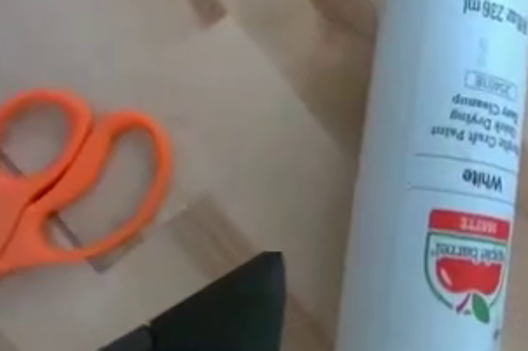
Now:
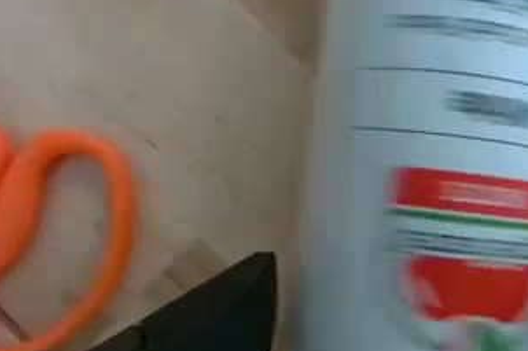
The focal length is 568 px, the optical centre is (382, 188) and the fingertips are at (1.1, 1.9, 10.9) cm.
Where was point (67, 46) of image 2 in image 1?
[135, 57]
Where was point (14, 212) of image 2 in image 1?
[88, 163]
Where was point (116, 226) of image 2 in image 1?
[157, 181]
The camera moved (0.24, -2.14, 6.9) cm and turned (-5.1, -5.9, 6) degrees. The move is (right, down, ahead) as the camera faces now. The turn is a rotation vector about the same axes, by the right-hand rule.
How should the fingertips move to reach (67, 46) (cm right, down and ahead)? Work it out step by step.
Same point in image 1: (135, 57)
Lens distortion: small
Without the rotation = (135, 57) rotated by (5.1, 5.9, -6) degrees = (183, 32)
Parallax in x = 183 - 67 = 116 px
Pixels from centre = 183 - 382 = -199 px
Depth = (focal length * move right - pixels from centre * move ahead) / parallax = (568 * 0.24 - (-199) * 6.9) / 116 = (136.32 - (-1373.1)) / 116 = 1509.42 / 116 = 13.0 cm
Right of the camera = (x - centre x) * depth / focal length = (67 - 382) * 13.0 / 568 = -7.2 cm
Down from the camera = (y - centre y) * depth / focal length = (46 - 188) * 13.0 / 568 = -3.2 cm
From the fingertips = (right, down, depth) - fingertips = (-7.2, -3.2, 13.0) - (1.1, 1.9, 10.9) = (-8.3, -5.1, 2.1) cm
Would closing now pinch that exact spot? no
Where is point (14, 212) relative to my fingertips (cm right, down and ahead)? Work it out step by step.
Same point in image 1: (88, 163)
Lens distortion: small
Without the rotation = (88, 163) rotated by (5.1, 5.9, -6) degrees = (154, 141)
Parallax in x = 154 - 14 = 140 px
Pixels from centre = 154 - 382 = -228 px
Depth = (focal length * move right - pixels from centre * move ahead) / parallax = (568 * 0.24 - (-228) * 6.9) / 140 = (136.32 - (-1573.2)) / 140 = 1709.52 / 140 = 12.2 cm
Right of the camera = (x - centre x) * depth / focal length = (14 - 382) * 12.2 / 568 = -7.9 cm
Down from the camera = (y - centre y) * depth / focal length = (212 - 188) * 12.2 / 568 = 0.5 cm
From the fingertips = (right, down, depth) - fingertips = (-7.9, 0.5, 12.2) - (1.1, 1.9, 10.9) = (-9.0, -1.4, 1.3) cm
Would closing now pinch that exact spot? no
